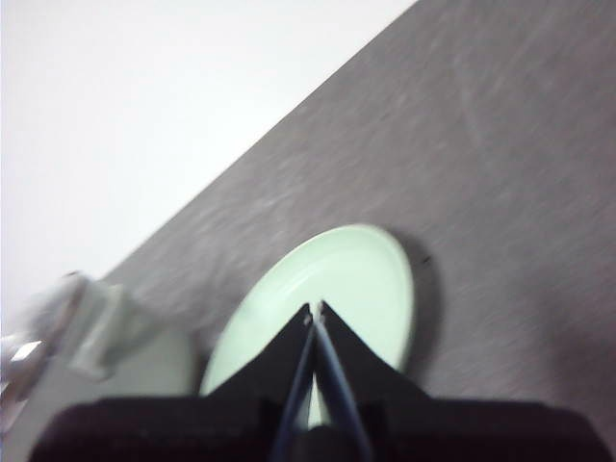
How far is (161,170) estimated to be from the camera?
866 millimetres

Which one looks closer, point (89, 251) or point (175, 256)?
point (175, 256)

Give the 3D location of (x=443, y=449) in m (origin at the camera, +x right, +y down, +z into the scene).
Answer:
(0.016, 0.027, 0.053)

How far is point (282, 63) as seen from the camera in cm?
73.7

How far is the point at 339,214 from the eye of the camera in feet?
1.416

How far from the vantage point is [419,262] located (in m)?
0.307

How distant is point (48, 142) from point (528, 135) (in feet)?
2.792

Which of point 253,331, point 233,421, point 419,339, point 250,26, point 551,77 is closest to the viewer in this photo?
point 233,421

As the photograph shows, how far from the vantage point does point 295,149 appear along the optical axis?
0.647m

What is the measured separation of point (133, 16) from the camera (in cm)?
70.1

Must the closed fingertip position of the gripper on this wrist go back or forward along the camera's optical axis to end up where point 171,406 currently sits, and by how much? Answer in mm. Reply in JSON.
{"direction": "back", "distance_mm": 78}

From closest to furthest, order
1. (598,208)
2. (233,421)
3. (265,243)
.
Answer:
(233,421) < (598,208) < (265,243)

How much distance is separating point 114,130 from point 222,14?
0.994 ft

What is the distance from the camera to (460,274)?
274 mm

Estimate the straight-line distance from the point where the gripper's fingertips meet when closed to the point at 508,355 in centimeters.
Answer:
13.6

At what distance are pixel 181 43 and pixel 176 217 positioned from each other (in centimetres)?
35.0

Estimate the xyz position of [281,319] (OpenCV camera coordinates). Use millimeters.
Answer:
(-30, 78, 379)

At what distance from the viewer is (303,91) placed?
76.8cm

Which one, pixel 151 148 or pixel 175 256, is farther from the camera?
pixel 151 148

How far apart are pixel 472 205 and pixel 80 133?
0.774 metres

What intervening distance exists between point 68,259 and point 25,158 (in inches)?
10.34

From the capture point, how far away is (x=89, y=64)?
0.747m

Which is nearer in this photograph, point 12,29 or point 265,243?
point 265,243

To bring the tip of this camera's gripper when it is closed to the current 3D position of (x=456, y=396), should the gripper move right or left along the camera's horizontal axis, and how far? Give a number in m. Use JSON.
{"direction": "right", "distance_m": 0.073}

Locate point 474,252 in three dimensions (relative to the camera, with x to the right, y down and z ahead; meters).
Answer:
(0.101, 0.015, 0.277)

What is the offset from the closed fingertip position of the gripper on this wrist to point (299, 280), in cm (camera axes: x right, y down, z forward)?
(-1.4, 2.0, 25.3)

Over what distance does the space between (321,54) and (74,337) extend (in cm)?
58.5
